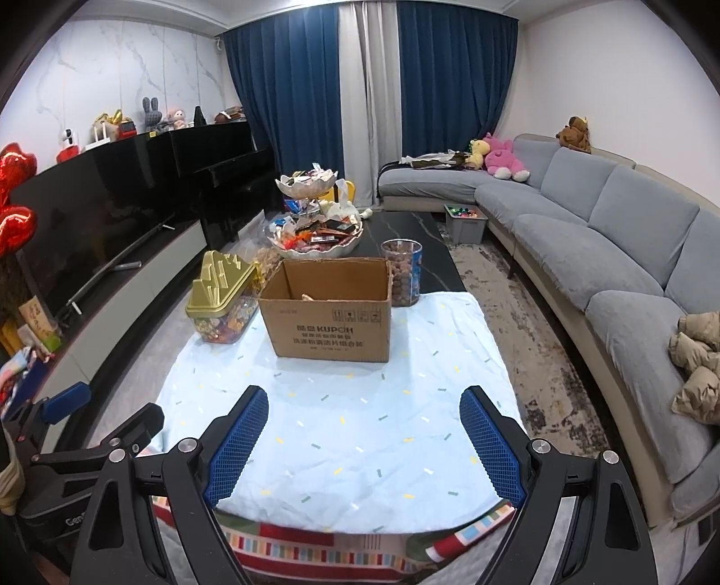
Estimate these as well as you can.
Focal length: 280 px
Looking through the camera, the spot at 345,122 is about 226 cm away.
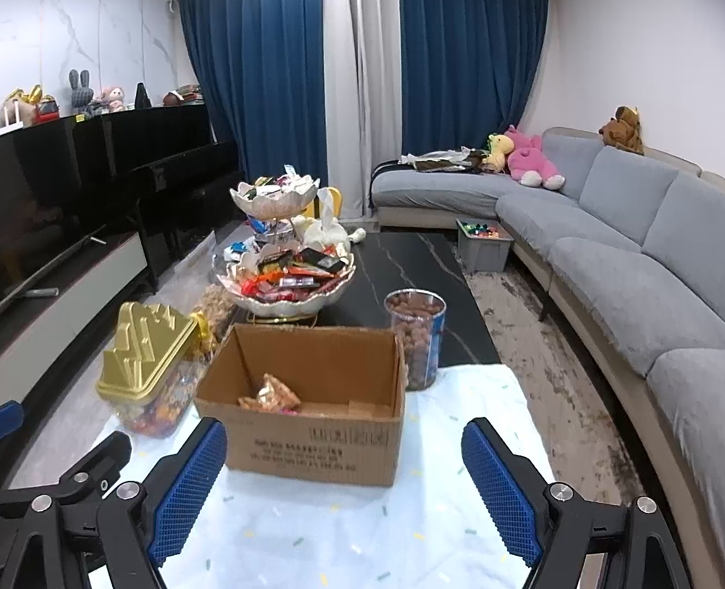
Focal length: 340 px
Looking through the camera, the spot at 606,431 is about 85 cm away.
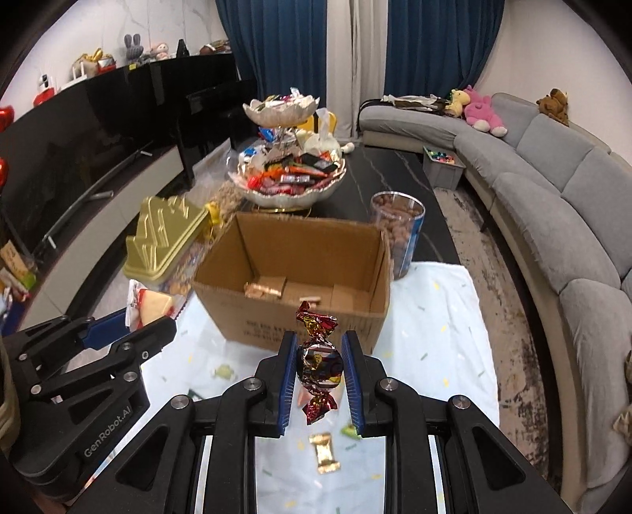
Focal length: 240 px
Looking through the camera, the spot at 330,153 is about 60 cm away.
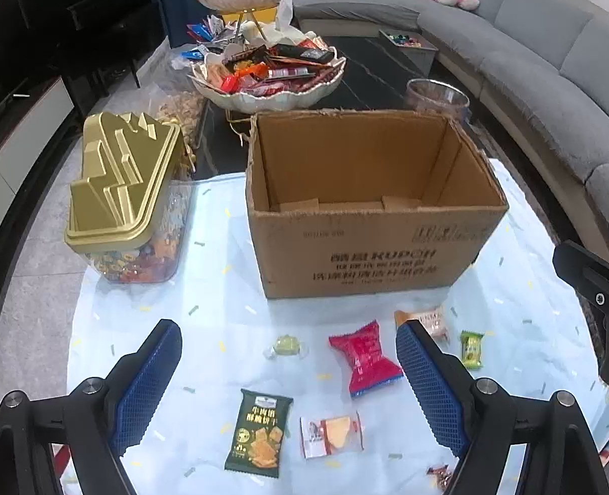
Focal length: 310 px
Looking through the camera, the spot at 398,94 is about 64 cm away.
